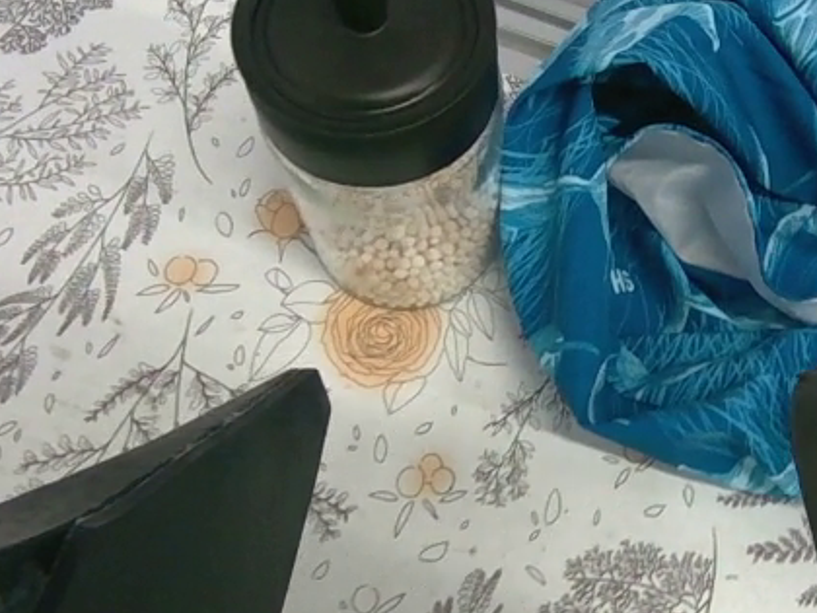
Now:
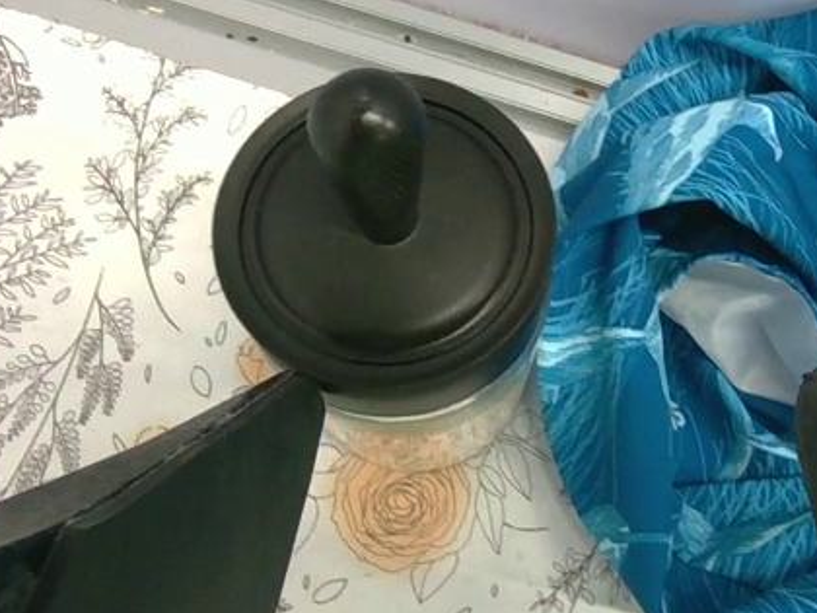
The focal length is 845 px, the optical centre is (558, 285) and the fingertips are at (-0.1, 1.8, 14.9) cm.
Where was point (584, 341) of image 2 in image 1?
[542, 193]
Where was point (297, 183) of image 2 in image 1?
out of view
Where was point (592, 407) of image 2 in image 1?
[544, 248]
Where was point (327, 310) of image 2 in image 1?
[313, 81]
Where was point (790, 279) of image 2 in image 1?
[723, 153]
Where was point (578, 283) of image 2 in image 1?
[540, 143]
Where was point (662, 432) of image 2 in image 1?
[598, 264]
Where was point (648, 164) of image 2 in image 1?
[600, 40]
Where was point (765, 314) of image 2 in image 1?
[702, 184]
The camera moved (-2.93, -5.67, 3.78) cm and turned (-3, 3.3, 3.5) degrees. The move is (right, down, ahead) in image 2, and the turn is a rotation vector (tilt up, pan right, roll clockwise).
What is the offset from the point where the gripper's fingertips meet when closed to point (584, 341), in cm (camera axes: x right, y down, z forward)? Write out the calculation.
Match in image 1: (542, 193)
Lens distortion: small
With the camera's turn undone = (542, 193) rotated by (3, -3.3, -3.5) degrees = (486, 150)
Parallax in y = 150 − 341 = -191 px
Pixels from centre = 150 − 285 = -135 px
Depth = (focal length × move down − pixels from centre × move ahead) / parallax = (845 × (-5.67) − (-135) × 3.78) / (-191) = (-4791.15 − (-510.3)) / (-191) = -4280.85 / (-191) = 22.4 cm
Right of the camera = (x − centre x) × depth / focal length = (584 − 558) × 22.4 / 845 = 0.7 cm
Down from the camera = (y − centre y) × depth / focal length = (341 − 285) × 22.4 / 845 = 1.5 cm
Offset = (right, down, depth) − fingertips = (0.7, 1.5, 22.4) − (-0.1, 1.8, 14.9) = (0.8, -0.3, 7.5) cm
Between the fingers? no
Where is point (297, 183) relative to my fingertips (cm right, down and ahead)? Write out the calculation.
Match in image 1: out of view, so can't triangulate
Depth ≈ 15.0 cm
Right of the camera = (x − centre x) × depth / focal length = (297 − 558) × 15.0 / 845 = -4.6 cm
Down from the camera = (y − centre y) × depth / focal length = (183 − 285) × 15.0 / 845 = -1.8 cm
Offset = (right, down, depth) − fingertips = (-4.6, -1.8, 15.0) − (-0.1, 1.8, 14.9) = (-4.5, -3.6, 0.1) cm
Between the fingers? no
